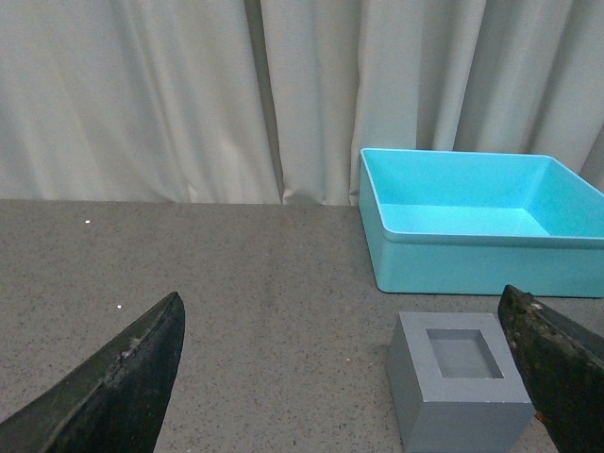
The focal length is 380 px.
(1) How far does the gray cube seen at 460,396 sit to either side of the jaws, in centimetres? Leave out the unit. Use signs: + is right.
Solution: 10.8
(2) Along the gripper's forward direction, how far do the fingertips have left to the gray cube seen at 460,396, in centimetres? Leave out the unit.
Solution: 10.0
